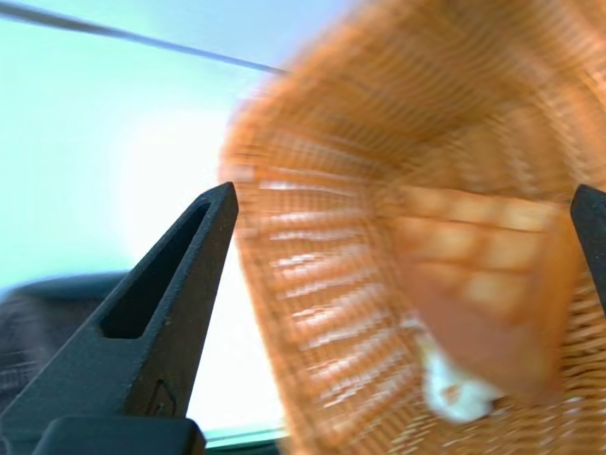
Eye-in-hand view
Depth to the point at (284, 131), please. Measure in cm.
21.7 cm

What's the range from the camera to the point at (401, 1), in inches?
6.2 in

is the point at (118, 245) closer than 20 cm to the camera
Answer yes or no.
no

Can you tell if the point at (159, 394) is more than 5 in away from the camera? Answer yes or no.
no

